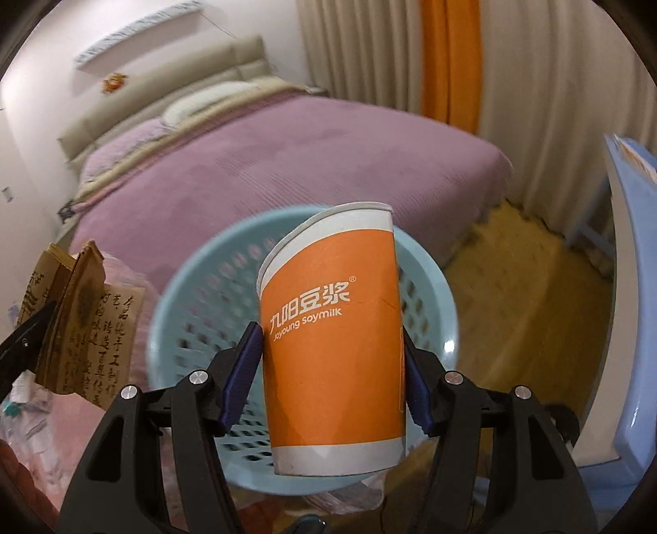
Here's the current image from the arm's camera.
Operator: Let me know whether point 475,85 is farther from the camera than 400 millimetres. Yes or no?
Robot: yes
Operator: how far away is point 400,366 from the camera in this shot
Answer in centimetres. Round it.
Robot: 9 centimetres
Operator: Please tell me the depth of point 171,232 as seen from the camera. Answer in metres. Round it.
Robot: 0.59 metres
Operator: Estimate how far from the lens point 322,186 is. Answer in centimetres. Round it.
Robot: 61 centimetres
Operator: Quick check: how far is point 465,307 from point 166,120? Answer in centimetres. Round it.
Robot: 191 centimetres
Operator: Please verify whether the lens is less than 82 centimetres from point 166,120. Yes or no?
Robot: no
